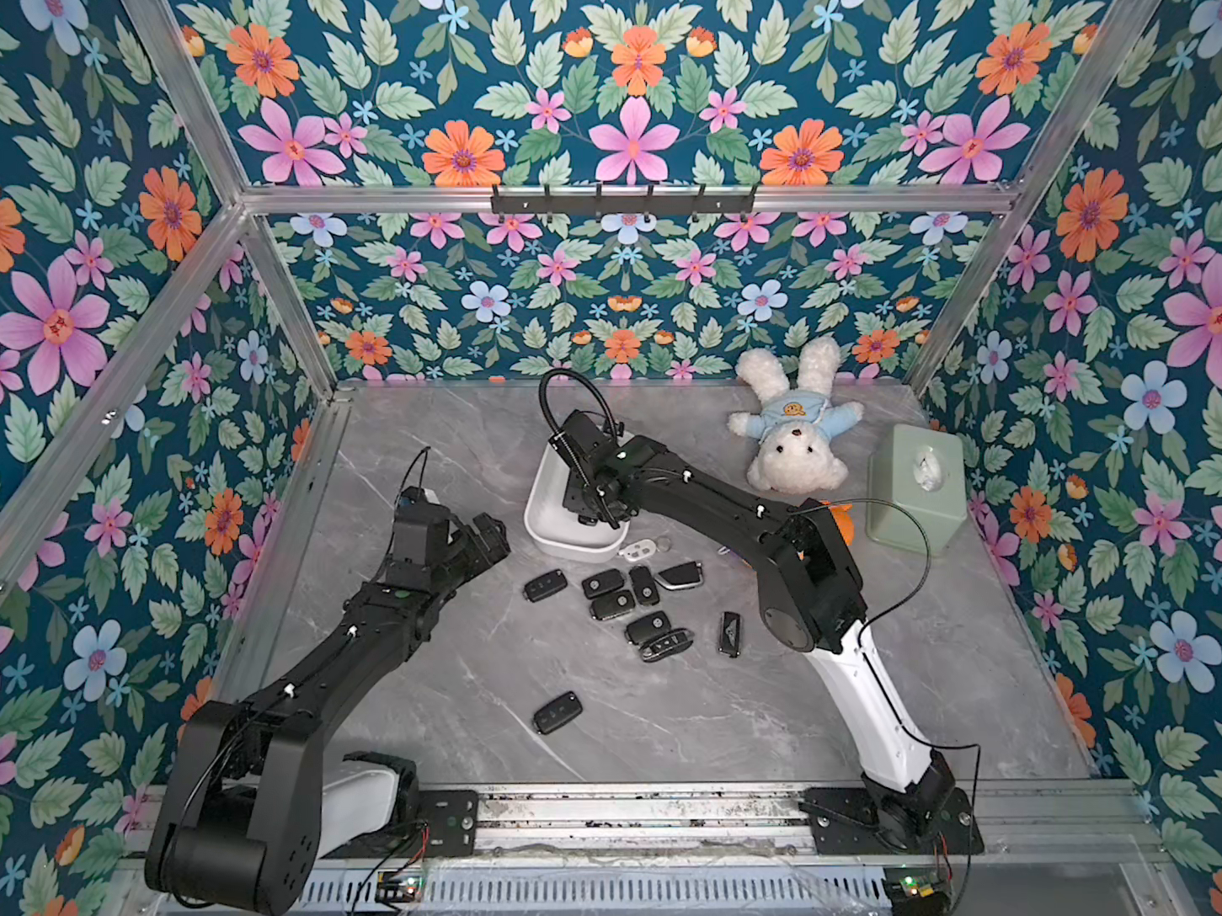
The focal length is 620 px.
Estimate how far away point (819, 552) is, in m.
0.617
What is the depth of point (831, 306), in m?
1.123
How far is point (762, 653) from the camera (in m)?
0.891
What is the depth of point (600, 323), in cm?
115.9
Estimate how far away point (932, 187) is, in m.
0.948
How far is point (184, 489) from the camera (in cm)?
86.2
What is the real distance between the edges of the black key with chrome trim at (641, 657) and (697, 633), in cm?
8.8
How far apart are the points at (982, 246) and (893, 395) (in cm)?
31.8
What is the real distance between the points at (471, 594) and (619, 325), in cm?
55.5
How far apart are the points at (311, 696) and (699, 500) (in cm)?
40.6
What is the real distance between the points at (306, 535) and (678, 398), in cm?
72.0
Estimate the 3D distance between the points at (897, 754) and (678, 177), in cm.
81.1
